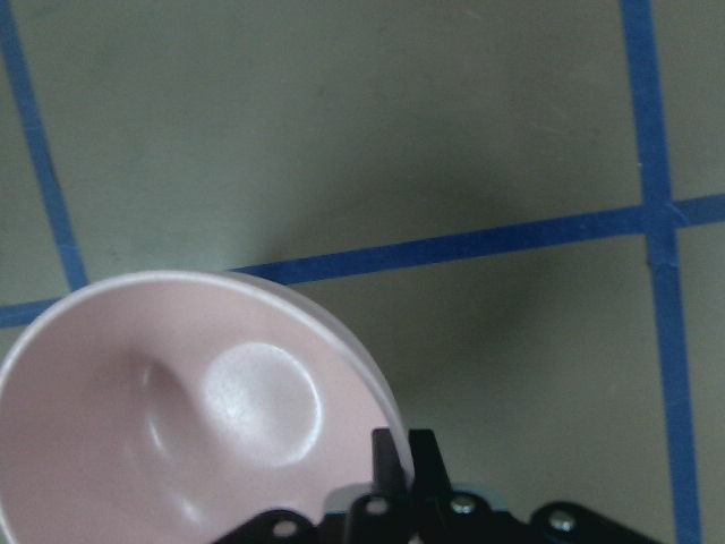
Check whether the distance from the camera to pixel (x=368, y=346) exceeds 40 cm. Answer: nope
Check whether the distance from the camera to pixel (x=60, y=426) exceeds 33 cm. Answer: nope
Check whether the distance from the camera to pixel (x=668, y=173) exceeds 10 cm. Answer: yep
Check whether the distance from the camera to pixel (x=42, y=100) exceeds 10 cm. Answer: yep
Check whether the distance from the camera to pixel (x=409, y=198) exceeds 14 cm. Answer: yep
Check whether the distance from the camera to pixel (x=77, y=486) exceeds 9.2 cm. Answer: yep
